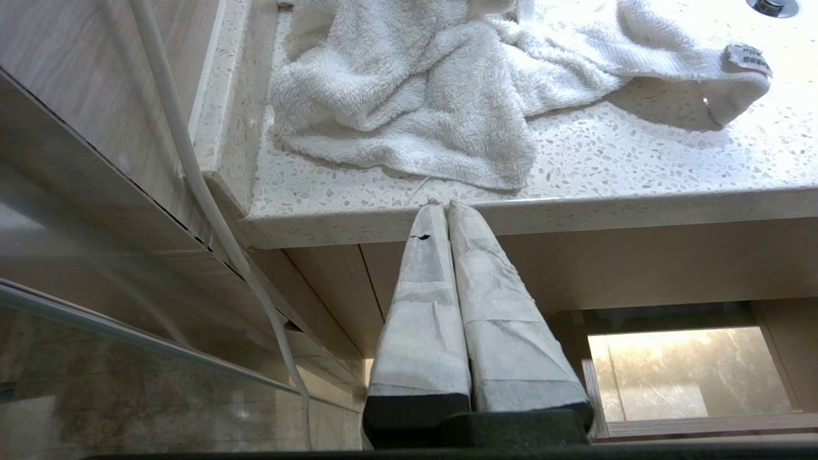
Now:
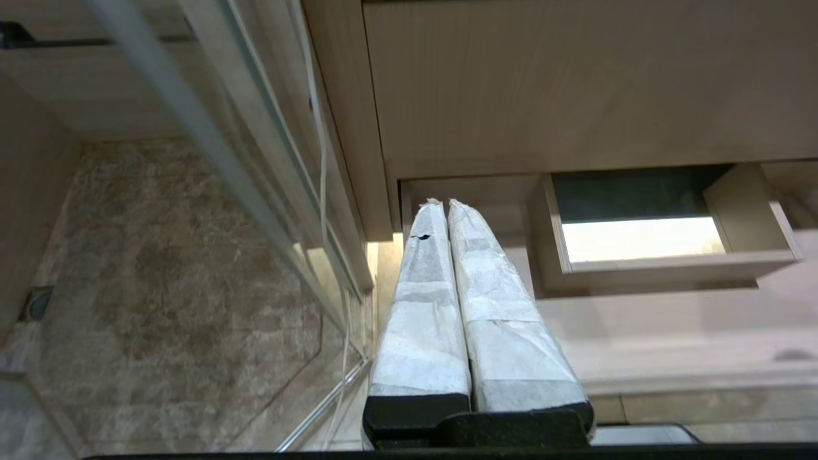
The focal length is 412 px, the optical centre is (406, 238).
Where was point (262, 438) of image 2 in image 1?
out of view
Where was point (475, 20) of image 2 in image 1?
[513, 236]
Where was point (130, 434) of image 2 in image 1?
out of view
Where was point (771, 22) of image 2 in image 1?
out of view
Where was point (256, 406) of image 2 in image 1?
out of view
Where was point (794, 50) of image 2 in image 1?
out of view
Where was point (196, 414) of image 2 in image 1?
out of view
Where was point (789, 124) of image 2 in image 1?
out of view
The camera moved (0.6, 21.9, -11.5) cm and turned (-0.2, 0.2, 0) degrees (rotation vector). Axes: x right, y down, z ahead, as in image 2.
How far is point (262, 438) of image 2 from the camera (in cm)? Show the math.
In image 1: out of view, so can't triangulate
Depth by eye ≈ 80.3 cm
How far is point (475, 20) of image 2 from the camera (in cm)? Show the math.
In image 1: (513, 236)
Lens distortion: small
Without the rotation = (513, 236) rotated by (0.2, -0.2, 0) degrees = (511, 235)
Shift in y = 235 - 20 = 215 px
Pixels from centre = 235 - 238 = -3 px
Depth = (focal length * move down - pixels from centre * move ahead) / shift = (412 * 21.9 - (-3) * (-11.5)) / 215 = (9022.8 - 34.5) / 215 = 8988.3 / 215 = 41.8 cm
